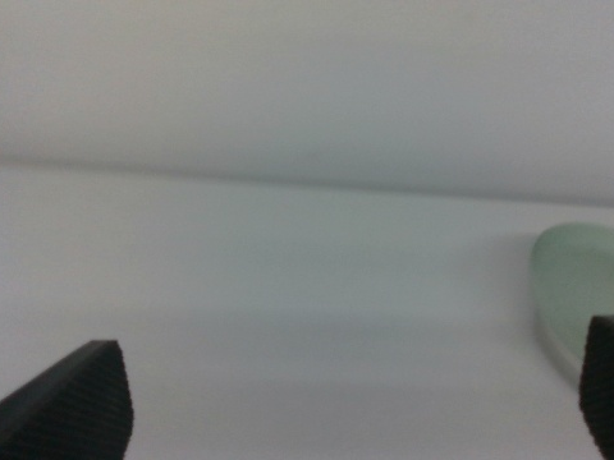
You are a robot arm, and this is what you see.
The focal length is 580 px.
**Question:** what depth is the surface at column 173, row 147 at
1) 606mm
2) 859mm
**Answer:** 1)

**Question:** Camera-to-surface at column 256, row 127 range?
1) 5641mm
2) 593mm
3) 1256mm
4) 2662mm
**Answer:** 2)

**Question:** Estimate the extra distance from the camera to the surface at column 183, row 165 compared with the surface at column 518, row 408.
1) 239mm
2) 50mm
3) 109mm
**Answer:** 1)

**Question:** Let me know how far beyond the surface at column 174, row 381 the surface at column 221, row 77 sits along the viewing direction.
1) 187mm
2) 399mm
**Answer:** 1)

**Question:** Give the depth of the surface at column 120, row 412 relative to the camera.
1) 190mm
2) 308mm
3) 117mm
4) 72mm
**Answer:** 3)

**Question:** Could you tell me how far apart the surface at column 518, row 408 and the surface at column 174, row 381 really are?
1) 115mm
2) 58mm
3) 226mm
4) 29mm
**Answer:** 3)

